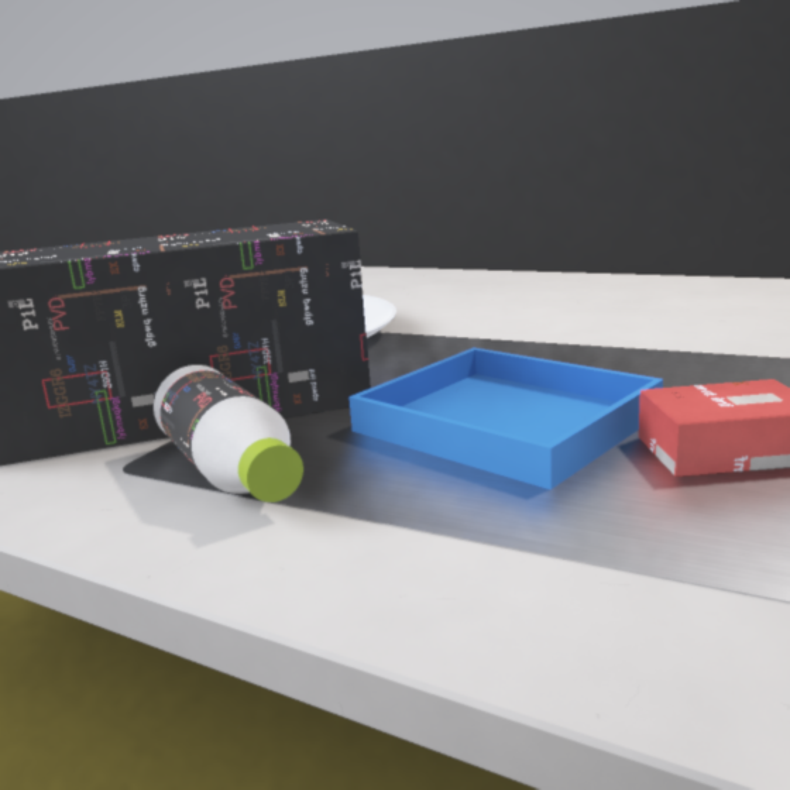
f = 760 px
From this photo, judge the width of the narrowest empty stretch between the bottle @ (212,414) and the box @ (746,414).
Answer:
around 0.194 m
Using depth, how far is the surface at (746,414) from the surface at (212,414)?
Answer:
around 0.281 m
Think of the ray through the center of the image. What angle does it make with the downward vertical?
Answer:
around 71 deg
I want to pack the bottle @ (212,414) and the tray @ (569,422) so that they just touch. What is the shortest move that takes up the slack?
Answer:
around 0.060 m
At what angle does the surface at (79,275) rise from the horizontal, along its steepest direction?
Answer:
around 90 deg
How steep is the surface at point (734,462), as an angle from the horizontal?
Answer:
around 90 deg
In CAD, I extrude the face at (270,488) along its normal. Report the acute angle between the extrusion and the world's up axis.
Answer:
around 90 deg
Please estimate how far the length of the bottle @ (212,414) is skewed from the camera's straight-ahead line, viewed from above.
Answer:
around 30 deg
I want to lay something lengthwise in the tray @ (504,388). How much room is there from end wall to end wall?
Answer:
around 0.141 m
